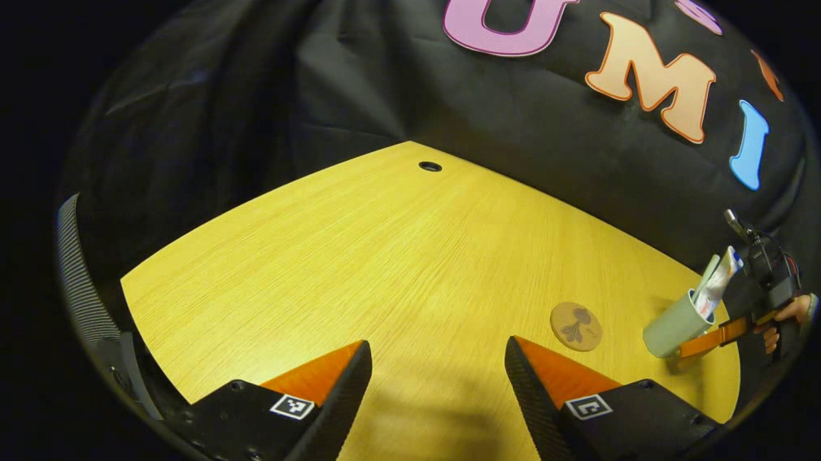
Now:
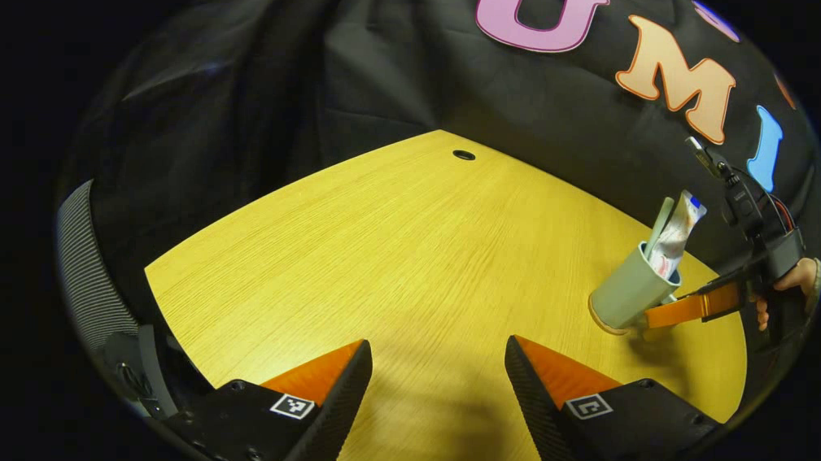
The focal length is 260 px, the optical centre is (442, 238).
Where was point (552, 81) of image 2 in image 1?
[520, 89]
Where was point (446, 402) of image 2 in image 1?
[440, 409]
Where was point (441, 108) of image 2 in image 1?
[409, 118]
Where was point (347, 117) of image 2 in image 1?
[317, 130]
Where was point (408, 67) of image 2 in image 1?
[377, 78]
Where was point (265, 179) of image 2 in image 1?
[237, 194]
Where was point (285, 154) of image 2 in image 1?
[256, 168]
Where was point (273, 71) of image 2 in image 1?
[246, 84]
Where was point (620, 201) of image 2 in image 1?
[591, 203]
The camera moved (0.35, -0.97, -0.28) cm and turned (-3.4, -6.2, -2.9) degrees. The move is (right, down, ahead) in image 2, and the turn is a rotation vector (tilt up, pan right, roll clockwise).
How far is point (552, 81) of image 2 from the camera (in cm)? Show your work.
In image 1: (520, 89)
Lens distortion: too large to triangulate
Estimated depth ≈ 44.5 cm
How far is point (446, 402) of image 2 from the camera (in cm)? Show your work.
In image 1: (440, 409)
Lens distortion: too large to triangulate
Estimated depth ≈ 18.1 cm
